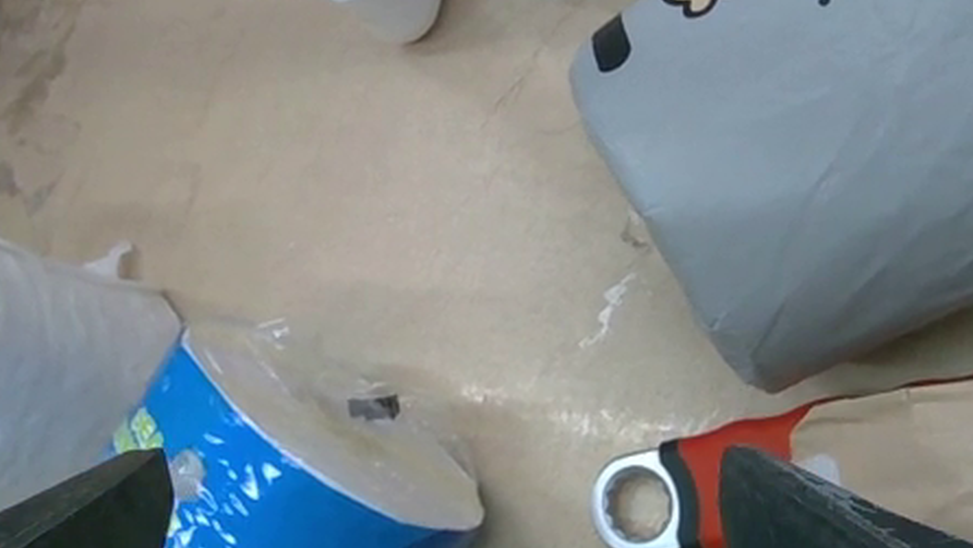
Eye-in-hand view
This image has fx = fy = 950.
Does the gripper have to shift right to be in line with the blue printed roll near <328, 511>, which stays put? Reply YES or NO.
NO
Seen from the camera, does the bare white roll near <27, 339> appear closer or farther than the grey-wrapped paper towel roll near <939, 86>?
farther
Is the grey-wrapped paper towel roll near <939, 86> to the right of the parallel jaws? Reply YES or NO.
YES
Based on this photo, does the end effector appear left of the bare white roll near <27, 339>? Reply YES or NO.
NO
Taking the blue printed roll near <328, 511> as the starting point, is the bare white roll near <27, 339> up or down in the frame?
up
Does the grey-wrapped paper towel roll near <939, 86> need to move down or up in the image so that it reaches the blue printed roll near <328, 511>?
down
